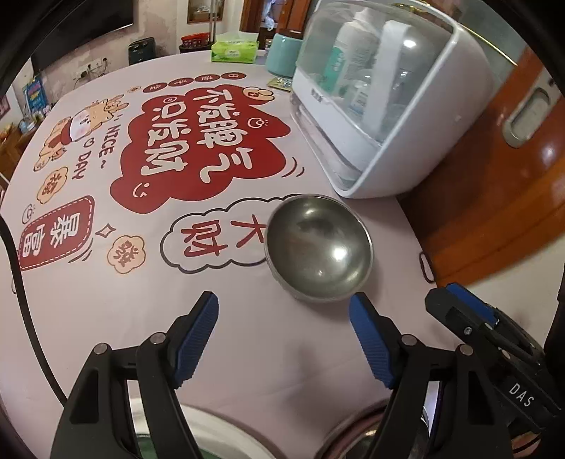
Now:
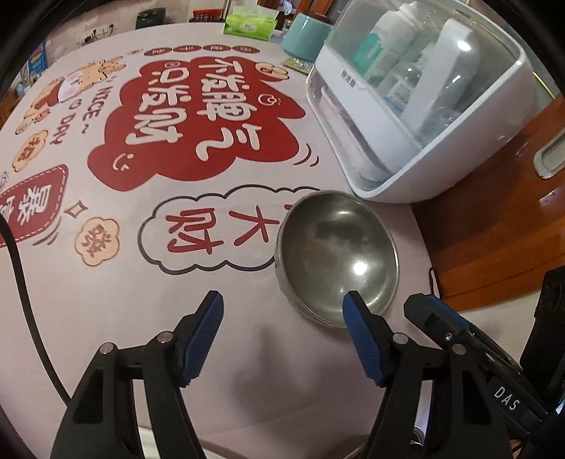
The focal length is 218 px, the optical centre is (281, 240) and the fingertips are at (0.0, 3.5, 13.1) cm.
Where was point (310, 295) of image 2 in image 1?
[298, 280]
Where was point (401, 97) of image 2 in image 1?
[363, 103]
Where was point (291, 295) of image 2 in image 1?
[282, 282]
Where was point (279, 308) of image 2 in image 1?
[274, 294]
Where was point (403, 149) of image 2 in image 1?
[366, 150]
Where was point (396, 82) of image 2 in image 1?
[356, 90]
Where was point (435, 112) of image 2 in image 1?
[389, 111]
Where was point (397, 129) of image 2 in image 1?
[358, 133]
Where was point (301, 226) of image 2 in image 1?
[283, 226]
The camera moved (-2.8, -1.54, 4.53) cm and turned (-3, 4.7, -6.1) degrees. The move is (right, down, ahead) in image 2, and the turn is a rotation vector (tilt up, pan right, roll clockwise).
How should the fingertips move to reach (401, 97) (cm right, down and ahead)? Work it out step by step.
In image 1: (363, 103)
Lens distortion: too large to triangulate
Depth by eye ≈ 15.5 cm
Right of the camera ≈ 11.8 cm
Down from the camera ≈ -14.0 cm
Offset = (right, down, depth) - fingertips = (11.8, -14.0, 15.5) - (0.0, 3.5, 13.1) = (11.8, -17.5, 2.4) cm
Would closing now pinch that exact spot? no
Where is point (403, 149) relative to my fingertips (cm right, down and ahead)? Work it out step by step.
In image 1: (366, 150)
Lens distortion: too large to triangulate
Depth by eye ≈ 16.4 cm
Right of the camera ≈ 11.2 cm
Down from the camera ≈ -8.3 cm
Offset = (right, down, depth) - fingertips = (11.2, -8.3, 16.4) - (0.0, 3.5, 13.1) = (11.2, -11.8, 3.3) cm
Would closing now pinch that exact spot? no
